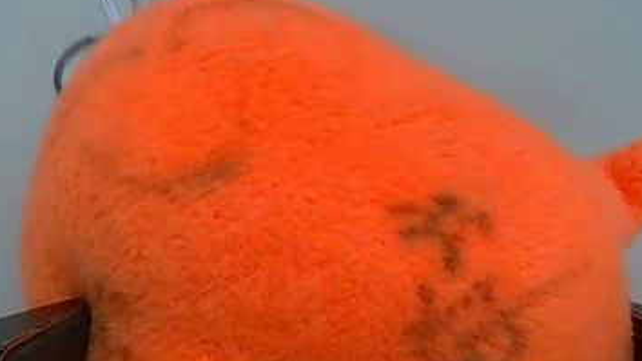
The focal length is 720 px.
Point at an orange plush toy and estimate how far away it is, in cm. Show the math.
Position in the image: (330, 338)
Endpoints: (89, 335), (630, 335)
Span in pixels = 630 - 89 = 541 px
Physical span: about 6.4 cm
Distance from the camera = focal length * physical span / span in pixels = 720 * 6.4 / 541 = 8.5 cm
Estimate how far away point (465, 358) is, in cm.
7.6
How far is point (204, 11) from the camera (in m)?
0.10
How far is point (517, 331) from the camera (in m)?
0.08
